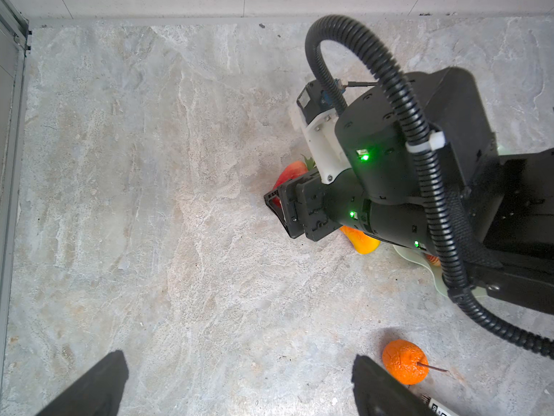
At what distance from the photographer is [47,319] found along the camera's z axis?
10.34 inches

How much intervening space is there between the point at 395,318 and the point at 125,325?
36.6 cm

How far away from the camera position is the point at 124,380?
0.267 feet

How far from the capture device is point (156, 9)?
39.0cm

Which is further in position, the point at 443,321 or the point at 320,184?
the point at 443,321

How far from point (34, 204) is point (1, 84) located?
201 mm

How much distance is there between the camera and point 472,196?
157 mm

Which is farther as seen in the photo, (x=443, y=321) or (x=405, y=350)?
(x=443, y=321)

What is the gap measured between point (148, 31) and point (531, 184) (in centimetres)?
49.2

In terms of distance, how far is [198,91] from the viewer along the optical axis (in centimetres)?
37.3

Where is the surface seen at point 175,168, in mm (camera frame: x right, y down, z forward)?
(-150, -54, 338)

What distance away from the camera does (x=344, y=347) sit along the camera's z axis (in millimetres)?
337

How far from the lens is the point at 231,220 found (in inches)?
13.39

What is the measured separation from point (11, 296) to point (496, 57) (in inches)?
34.12

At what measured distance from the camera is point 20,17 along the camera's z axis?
34.6 centimetres

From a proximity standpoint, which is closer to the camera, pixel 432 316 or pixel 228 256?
pixel 228 256

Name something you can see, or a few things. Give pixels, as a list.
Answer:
- strawberry (292,171)

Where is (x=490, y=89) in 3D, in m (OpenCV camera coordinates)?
(0.379, -0.200, 0.501)
